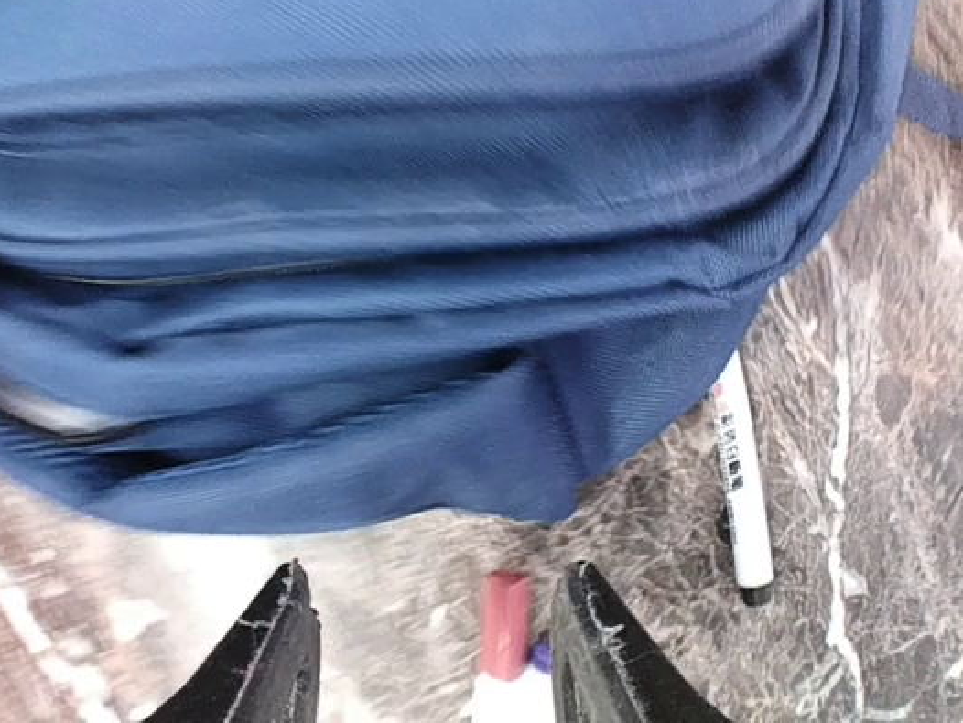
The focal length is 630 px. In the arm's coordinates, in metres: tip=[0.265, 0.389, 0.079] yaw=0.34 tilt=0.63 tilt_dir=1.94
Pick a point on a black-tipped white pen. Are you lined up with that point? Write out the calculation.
Black-tipped white pen: at (740, 485)
Spot straight below the gripper: (442, 524)
Error right in the image ≈ 0.083 m
Error up in the image ≈ 0.007 m
Image right, in the arm's axes = (cos(yaw), sin(yaw)) = (cos(0.34), sin(0.34)) = (0.943, 0.333)
Image up, in the arm's axes = (-sin(yaw), cos(yaw)) = (-0.333, 0.943)
Move = error right * image right + error up * image up = 0.083 * (0.943, 0.333) + 0.007 * (-0.333, 0.943) = (0.076, 0.034) m
Goal = tip + move = (0.265, 0.389) + (0.076, 0.034) = (0.341, 0.423) m
Length of the move = sqrt(0.076^2 + 0.034^2) = 0.083 m
Lined up (within 0.02 m)? 0.083 >= 0.02, so no
